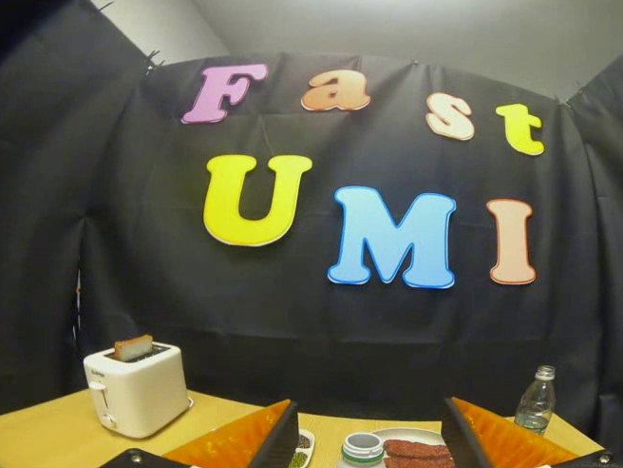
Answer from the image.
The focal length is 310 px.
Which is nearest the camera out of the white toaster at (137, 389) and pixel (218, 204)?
the white toaster at (137, 389)
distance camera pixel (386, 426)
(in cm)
52.1 cm
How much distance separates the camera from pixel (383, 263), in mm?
783 mm
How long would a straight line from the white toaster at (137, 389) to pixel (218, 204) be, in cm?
60.4 cm
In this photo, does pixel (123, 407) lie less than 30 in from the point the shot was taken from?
yes
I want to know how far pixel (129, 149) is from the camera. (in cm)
95.2 cm
